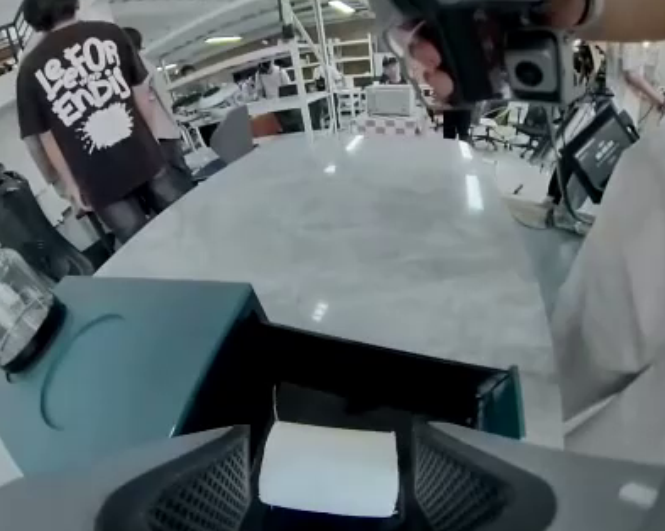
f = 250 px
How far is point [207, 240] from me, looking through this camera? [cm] Around 40.1 centimeters.
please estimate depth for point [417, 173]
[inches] Around 20.4 inches.
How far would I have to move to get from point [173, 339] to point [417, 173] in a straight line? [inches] Around 20.9 inches.
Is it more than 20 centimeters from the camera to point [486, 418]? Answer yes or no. No.
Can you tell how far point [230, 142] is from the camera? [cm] Around 170.4 centimeters.
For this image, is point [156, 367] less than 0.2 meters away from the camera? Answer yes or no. Yes.
